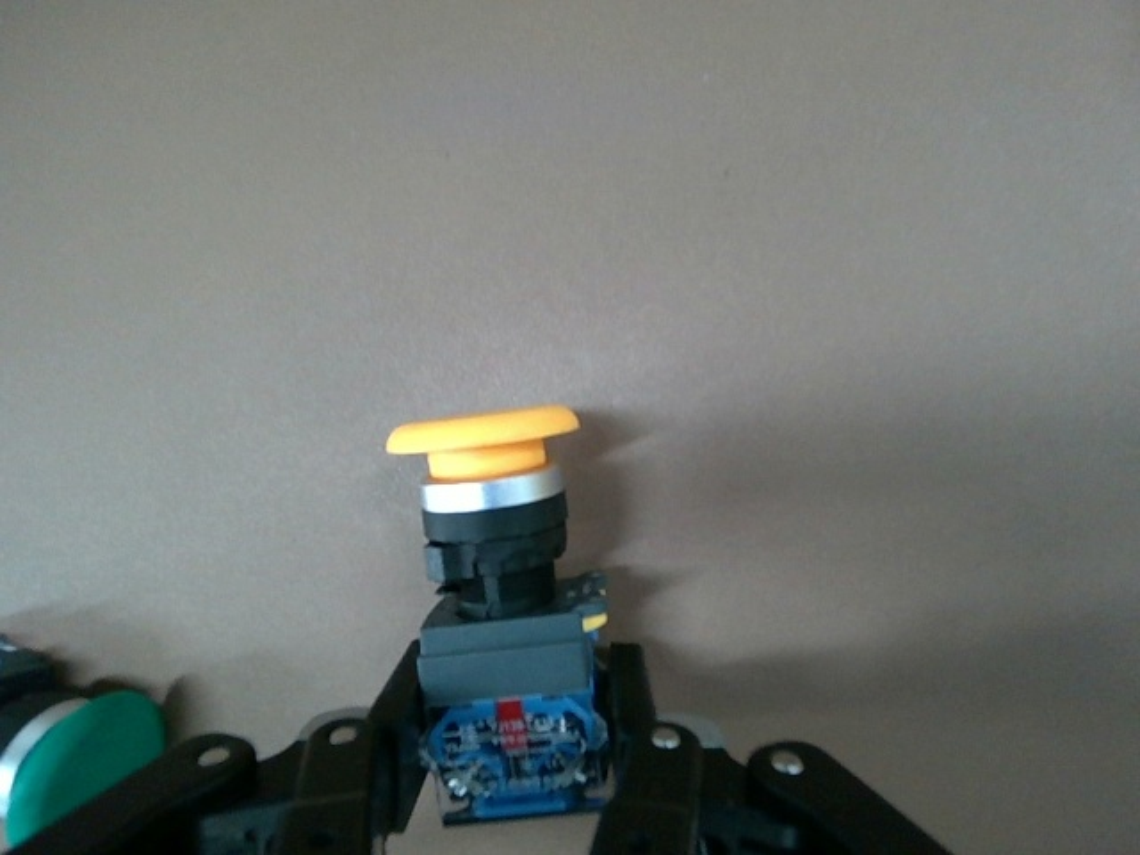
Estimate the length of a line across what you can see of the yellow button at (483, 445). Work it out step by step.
Real size: about 1.3 cm
Edges: (479, 413), (488, 477)
Size in pixels = sqrt((488 - 479)^2 + (477 - 413)^2) = 65 px
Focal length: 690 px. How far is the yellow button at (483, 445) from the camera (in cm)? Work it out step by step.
Depth = focal length * real size / size in pixels = 690 * 1.3 / 65 = 13.8 cm
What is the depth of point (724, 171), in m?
0.160
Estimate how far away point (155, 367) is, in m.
0.187
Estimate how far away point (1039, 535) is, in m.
0.146
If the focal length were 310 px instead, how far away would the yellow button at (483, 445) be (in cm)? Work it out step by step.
Depth = focal length * real size / size in pixels = 310 * 1.3 / 65 = 6.2 cm
